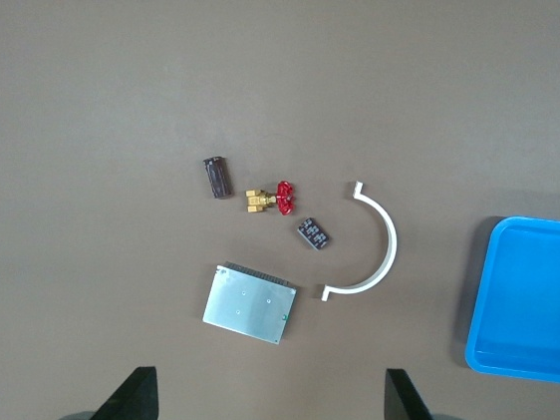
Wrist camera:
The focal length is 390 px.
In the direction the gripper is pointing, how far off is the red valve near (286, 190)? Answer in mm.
434 mm
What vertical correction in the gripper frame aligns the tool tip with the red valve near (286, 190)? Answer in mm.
up: 106 mm
